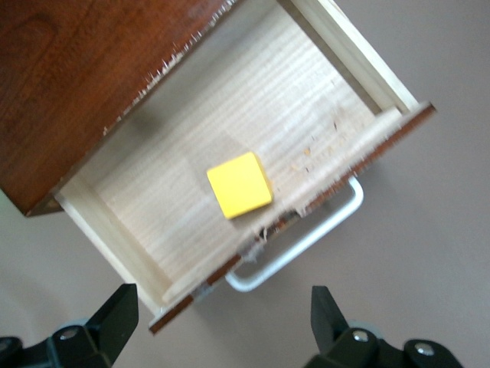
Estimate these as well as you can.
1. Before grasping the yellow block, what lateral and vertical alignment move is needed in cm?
0.6 centimetres to the right and 4.7 centimetres up
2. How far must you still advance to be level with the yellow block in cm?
11.8 centimetres
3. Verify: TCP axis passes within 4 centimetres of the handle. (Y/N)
N
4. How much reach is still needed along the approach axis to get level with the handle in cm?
13.5 centimetres
